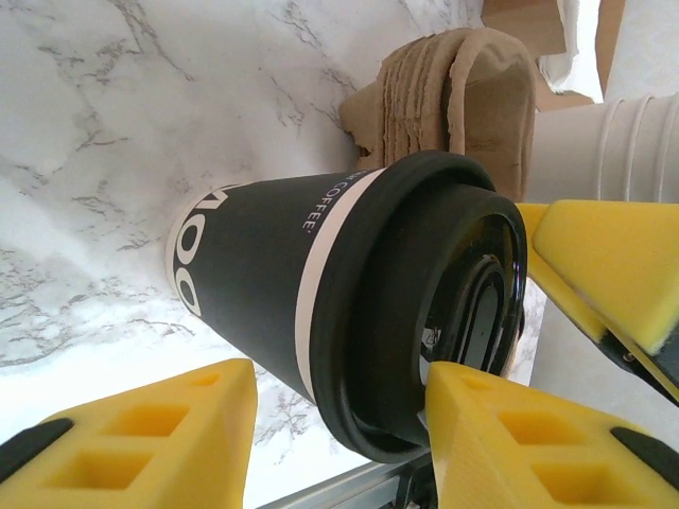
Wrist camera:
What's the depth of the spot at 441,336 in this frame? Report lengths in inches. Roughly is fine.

About 4 inches.

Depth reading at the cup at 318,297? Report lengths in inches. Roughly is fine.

About 4 inches.

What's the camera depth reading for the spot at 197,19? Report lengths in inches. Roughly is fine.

About 7 inches.

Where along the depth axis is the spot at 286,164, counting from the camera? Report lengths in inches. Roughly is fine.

About 8 inches.

